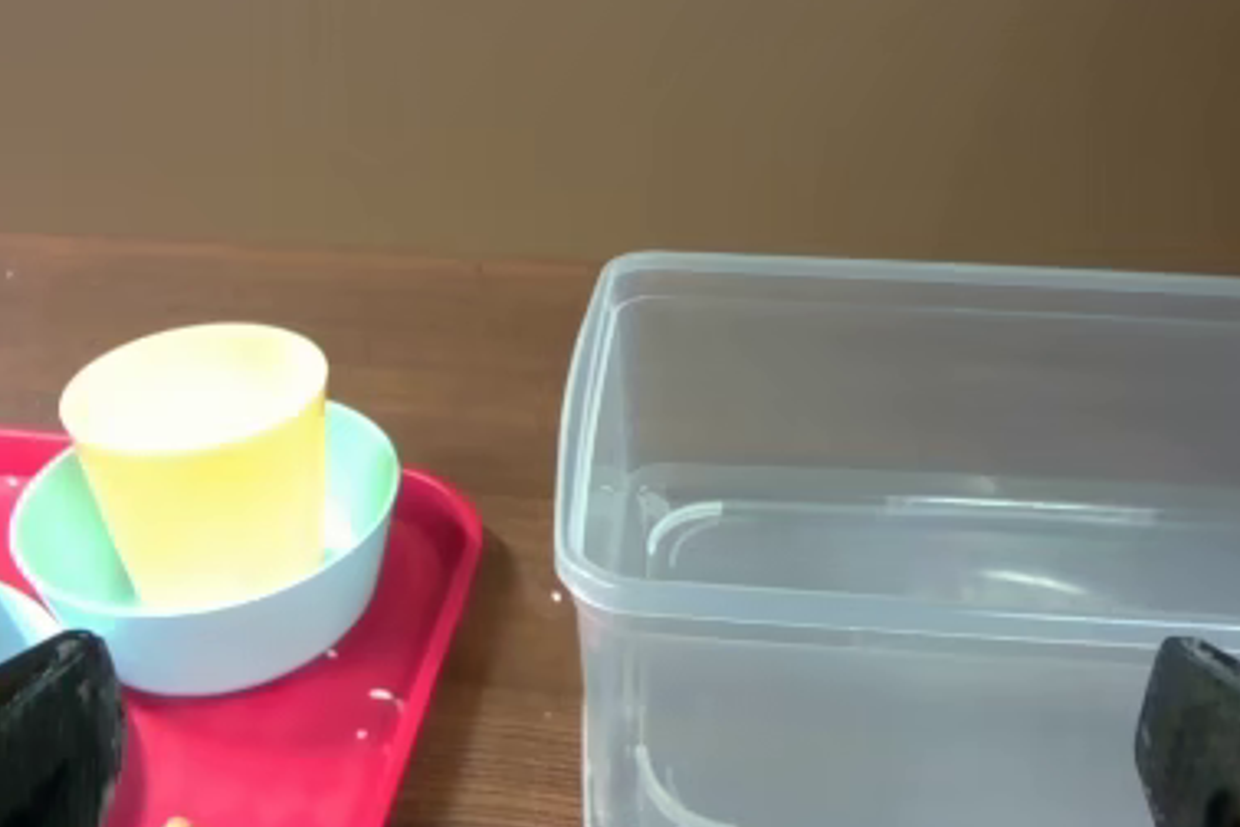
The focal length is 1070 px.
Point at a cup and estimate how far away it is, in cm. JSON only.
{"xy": [191, 411], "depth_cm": 30.8}
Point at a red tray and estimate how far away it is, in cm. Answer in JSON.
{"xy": [270, 763], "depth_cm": 30.1}
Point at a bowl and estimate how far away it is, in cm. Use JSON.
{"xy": [191, 648], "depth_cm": 30.1}
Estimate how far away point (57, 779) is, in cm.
8.5
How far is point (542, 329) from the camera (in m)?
0.543
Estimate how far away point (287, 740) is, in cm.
30.8
